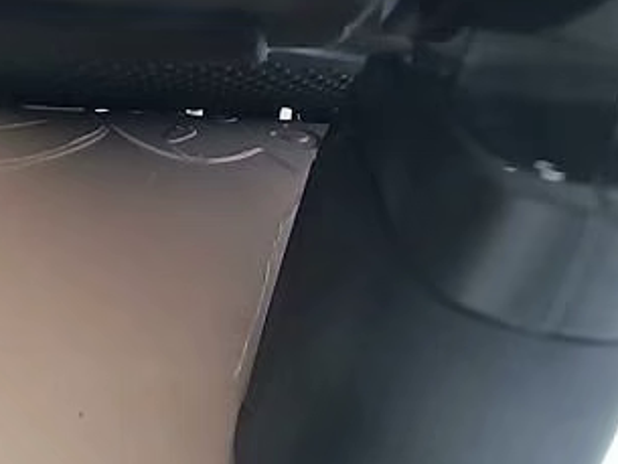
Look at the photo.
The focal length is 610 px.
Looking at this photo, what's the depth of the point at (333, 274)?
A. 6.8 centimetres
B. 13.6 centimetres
A
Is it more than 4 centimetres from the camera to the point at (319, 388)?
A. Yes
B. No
A
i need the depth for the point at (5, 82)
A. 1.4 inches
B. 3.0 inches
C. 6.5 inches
B
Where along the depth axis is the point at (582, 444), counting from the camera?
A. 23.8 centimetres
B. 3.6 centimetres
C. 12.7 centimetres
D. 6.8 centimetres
D
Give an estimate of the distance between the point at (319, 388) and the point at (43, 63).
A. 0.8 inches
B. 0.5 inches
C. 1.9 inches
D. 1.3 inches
C
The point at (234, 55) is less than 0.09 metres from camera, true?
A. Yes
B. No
A
